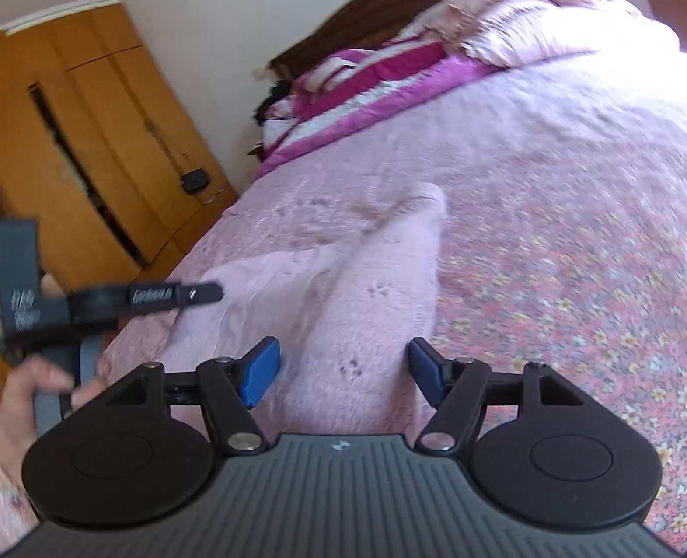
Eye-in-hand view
(1) Out of the wooden wardrobe at pixel (81,160) and the surface at (552,180), which one is the farther away? Tell me briefly.
Solution: I'd go with the wooden wardrobe at pixel (81,160).
(2) Can you tell me which is farther away, the surface at (447,19) or the surface at (238,43)? Tell me briefly.
Solution: It's the surface at (238,43).
(3) Which is more close to camera, the surface at (310,91) or the surface at (161,161)? Tell me briefly.
Solution: Should be the surface at (310,91).
(4) Looking at this photo, what's the depth of the surface at (280,75)? Tell me briefly.
Solution: 1.89 m from the camera.
(5) camera to the surface at (178,210) distance pls
Tell me briefly.
Solution: 2.16 m or so.
